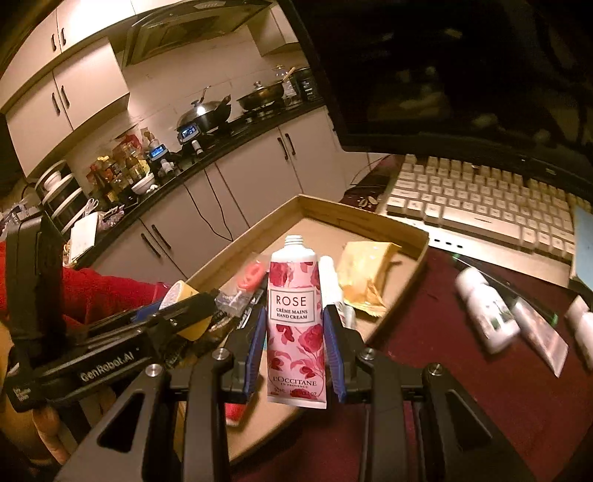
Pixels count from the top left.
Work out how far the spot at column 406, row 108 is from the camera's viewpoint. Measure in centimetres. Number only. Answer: 24.7
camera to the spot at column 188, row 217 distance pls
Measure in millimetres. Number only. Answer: 856
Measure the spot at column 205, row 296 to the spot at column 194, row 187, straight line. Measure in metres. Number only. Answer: 0.813
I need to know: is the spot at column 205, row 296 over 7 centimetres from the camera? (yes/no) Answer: yes
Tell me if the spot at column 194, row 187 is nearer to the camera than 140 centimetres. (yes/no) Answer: yes
